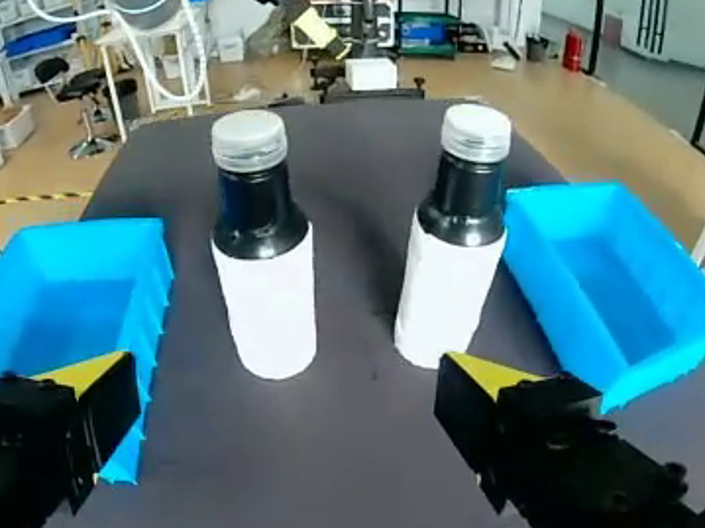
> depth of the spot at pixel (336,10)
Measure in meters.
3.071
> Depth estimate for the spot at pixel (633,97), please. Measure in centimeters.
305.0
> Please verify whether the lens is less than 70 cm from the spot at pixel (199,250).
yes
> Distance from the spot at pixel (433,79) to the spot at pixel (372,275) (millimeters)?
3166
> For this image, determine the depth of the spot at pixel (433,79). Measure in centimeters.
311.6
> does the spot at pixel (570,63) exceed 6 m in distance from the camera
no
